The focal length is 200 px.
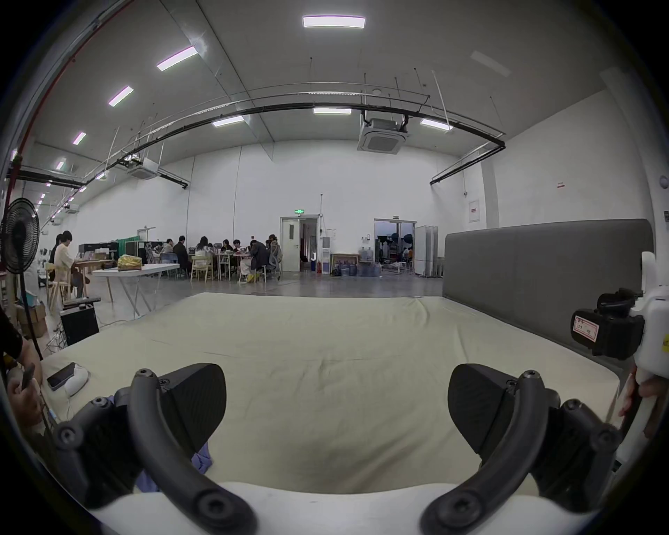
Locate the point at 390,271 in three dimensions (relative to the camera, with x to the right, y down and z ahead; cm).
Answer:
(214.3, 13.3, 744.9)

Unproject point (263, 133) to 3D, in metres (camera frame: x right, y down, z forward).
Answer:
(-2.447, -4.607, 5.496)

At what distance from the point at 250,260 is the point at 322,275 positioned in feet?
8.471

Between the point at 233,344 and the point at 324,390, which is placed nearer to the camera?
the point at 324,390

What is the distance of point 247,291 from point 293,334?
3481 mm

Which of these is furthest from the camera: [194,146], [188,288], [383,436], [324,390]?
[194,146]

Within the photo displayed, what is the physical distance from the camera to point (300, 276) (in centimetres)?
638.4

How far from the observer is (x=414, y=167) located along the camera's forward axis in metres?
6.965

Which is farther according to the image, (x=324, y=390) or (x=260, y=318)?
(x=260, y=318)

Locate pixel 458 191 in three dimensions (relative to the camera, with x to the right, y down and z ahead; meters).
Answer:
(5.333, -3.290, 7.066)

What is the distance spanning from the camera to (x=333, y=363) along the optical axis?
22.37 inches

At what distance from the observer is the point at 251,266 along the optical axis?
4609 millimetres

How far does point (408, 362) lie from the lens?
1.841 ft

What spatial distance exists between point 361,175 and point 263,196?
3783 millimetres

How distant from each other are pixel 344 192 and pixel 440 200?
398.0cm

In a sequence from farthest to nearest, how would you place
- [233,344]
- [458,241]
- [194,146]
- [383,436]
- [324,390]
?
[194,146] → [458,241] → [233,344] → [324,390] → [383,436]

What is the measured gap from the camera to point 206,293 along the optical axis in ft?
4.503

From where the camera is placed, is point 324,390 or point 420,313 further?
point 420,313

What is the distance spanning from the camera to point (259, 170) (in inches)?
267.44

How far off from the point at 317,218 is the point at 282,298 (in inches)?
237.62

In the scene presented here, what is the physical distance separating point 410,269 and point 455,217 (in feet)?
9.746

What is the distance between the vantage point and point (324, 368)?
0.541 metres

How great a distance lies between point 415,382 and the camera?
1.477 ft
